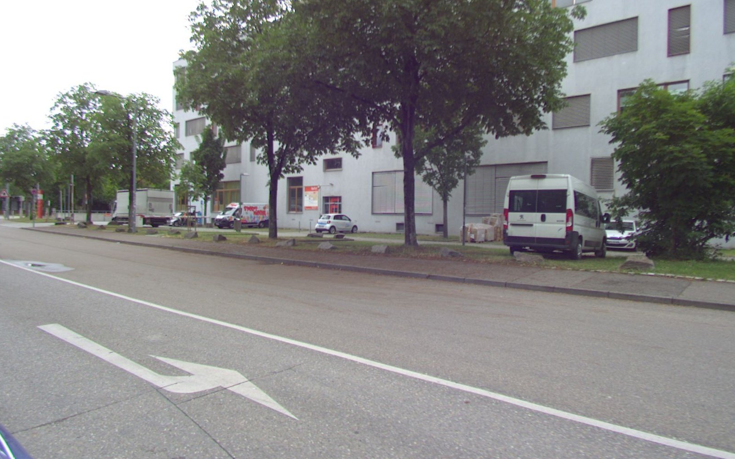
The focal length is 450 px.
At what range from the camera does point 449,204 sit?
33.0 metres

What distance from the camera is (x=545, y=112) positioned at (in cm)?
1564

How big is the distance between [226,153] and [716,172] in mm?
40945

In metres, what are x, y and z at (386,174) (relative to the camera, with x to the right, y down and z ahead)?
(1.54, -4.34, 36.66)

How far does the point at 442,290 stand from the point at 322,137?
13.8m

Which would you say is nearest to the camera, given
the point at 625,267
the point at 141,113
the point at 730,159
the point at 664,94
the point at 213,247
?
the point at 625,267

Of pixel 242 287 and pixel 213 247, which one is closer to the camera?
pixel 242 287

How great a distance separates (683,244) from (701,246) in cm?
44

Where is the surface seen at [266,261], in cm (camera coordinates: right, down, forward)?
(-340, 103, 1528)

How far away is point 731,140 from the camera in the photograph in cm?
1195

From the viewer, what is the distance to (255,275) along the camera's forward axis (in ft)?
40.5

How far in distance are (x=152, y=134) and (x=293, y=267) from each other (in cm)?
2226

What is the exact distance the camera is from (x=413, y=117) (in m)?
16.0

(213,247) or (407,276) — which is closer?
(407,276)

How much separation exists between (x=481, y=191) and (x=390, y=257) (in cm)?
1826

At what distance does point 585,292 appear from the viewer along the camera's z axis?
8921 mm

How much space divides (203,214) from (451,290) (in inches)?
1921

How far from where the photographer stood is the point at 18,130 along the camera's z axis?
5203 cm

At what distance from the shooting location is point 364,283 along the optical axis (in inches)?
423

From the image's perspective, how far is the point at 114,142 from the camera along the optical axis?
30724mm

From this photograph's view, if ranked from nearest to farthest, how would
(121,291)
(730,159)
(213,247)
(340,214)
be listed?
(121,291)
(730,159)
(213,247)
(340,214)

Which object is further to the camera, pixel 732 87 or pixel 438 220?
pixel 438 220

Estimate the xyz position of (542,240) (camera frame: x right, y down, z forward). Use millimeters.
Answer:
(5088, 293, 13259)
